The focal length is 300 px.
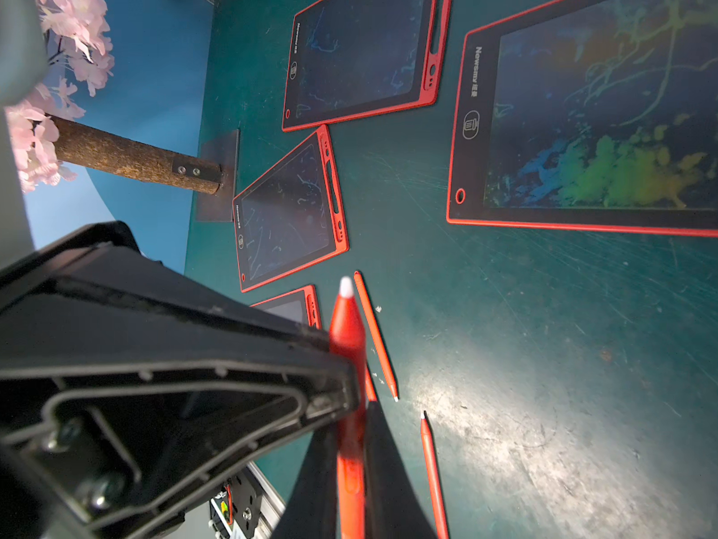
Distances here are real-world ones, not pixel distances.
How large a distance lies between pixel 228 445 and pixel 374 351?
224 millimetres

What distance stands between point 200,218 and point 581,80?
574 mm

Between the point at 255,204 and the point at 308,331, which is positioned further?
the point at 255,204

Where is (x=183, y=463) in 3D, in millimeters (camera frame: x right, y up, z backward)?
(-47, -48, -81)

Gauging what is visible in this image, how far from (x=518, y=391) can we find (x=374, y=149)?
0.228 meters

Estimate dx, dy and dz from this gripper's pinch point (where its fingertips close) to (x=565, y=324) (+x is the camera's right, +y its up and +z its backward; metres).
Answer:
(0.137, 0.013, -0.106)

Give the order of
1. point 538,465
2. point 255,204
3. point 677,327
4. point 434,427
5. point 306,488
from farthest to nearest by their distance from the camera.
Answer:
point 255,204 → point 434,427 → point 538,465 → point 677,327 → point 306,488

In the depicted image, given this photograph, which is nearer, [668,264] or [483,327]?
[668,264]

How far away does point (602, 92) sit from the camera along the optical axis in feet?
0.622

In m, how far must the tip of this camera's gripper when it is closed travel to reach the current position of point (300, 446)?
0.313

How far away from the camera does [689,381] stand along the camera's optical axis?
17.1 centimetres

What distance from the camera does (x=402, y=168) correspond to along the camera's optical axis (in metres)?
0.281

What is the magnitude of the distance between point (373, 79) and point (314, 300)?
22.8 cm

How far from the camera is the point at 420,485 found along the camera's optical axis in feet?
0.876

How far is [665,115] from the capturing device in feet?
0.568

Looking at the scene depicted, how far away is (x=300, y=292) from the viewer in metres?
0.365

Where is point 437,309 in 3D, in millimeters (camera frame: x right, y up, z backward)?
(65, -30, -259)

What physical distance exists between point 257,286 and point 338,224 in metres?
0.169

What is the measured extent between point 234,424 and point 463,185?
0.733ft

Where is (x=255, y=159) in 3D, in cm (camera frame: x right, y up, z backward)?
(-15.6, 15.4, -43.9)

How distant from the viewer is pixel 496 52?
228 millimetres

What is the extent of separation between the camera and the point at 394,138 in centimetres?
28.6

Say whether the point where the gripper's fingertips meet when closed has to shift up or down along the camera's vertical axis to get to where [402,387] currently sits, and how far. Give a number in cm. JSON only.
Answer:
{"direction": "down", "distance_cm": 5.2}

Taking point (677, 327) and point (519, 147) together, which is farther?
point (519, 147)

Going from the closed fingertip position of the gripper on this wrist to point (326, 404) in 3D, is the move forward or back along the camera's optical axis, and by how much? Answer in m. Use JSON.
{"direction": "back", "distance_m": 0.017}

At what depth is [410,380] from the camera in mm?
273

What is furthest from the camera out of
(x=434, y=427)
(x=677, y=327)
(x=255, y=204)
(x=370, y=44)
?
(x=255, y=204)
